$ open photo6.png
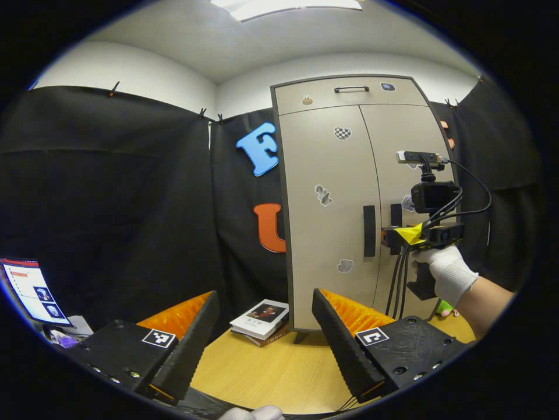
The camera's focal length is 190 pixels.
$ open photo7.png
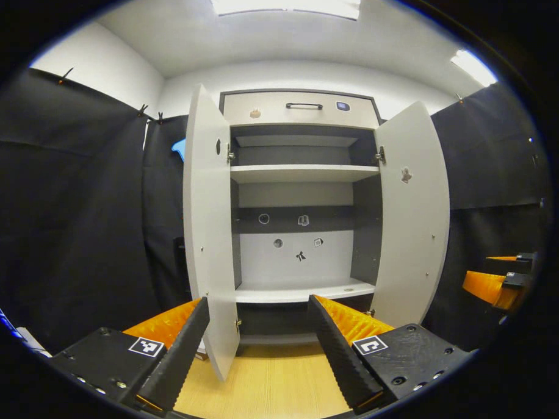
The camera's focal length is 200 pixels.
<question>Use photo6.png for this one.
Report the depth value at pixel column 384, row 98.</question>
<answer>0.402 m</answer>
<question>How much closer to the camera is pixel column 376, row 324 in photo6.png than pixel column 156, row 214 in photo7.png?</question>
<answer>0.808 m</answer>
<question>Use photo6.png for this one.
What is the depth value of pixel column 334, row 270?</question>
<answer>0.480 m</answer>
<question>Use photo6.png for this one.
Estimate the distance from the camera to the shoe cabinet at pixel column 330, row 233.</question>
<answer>0.478 m</answer>
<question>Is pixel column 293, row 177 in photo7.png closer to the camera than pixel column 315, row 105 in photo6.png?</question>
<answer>Nope</answer>
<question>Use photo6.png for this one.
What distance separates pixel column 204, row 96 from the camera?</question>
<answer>1.467 m</answer>
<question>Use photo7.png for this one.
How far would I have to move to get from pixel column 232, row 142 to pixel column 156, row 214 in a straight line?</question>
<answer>0.644 m</answer>
